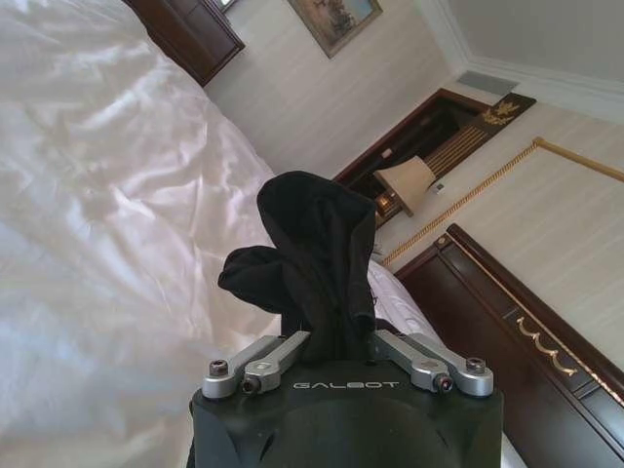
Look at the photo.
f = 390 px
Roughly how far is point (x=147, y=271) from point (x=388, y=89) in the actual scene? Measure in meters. about 3.691m
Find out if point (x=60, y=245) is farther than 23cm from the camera yep
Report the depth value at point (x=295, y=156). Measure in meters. about 3.847m
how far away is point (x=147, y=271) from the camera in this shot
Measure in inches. about 18.0in
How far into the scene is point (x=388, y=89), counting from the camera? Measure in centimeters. about 370.6cm
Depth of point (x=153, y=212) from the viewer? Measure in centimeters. about 56.0cm
